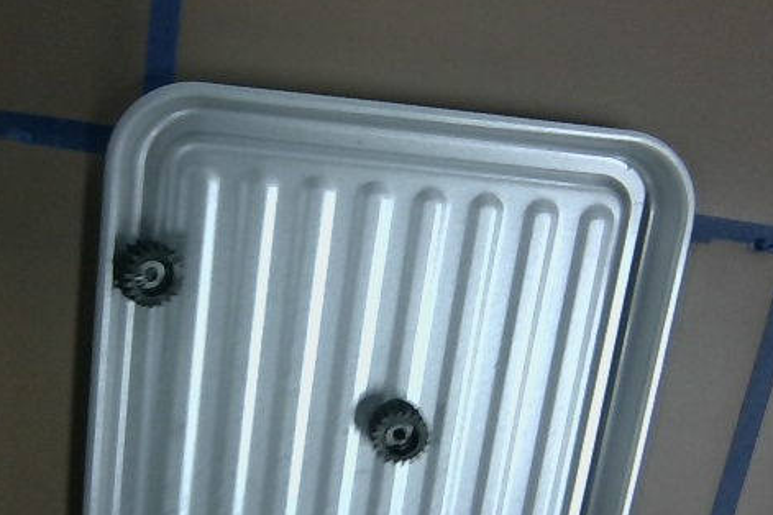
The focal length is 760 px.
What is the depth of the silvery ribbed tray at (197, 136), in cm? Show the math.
Real span ≈ 20.3 cm
Edge pixels: (92, 387), (649, 425)
Apparent span = √((649 − 92)² + (425 − 387)²) = 558 px
Distance = focal length × real span ÷ apparent span = 760 × 20.3 ÷ 558 = 27.6 cm
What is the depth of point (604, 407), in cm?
29.1
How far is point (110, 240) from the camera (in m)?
0.252
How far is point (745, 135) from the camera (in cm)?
27.3
